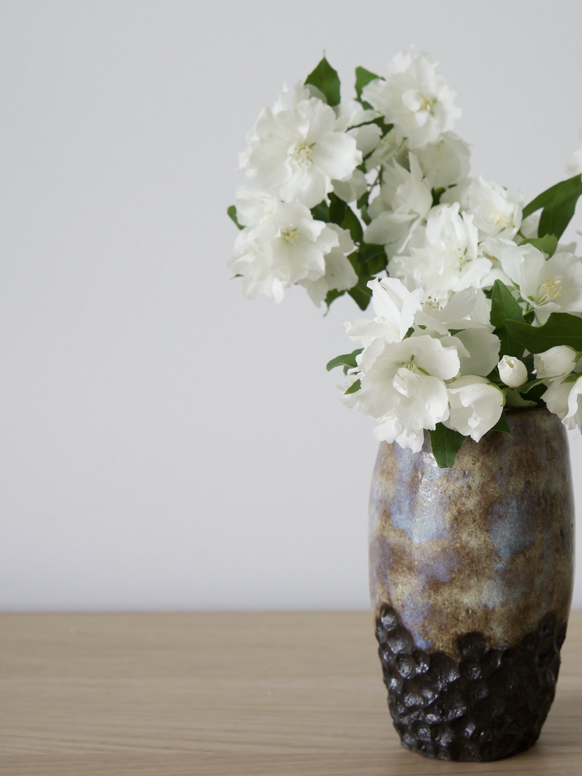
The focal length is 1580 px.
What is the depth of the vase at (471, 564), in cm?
86.5
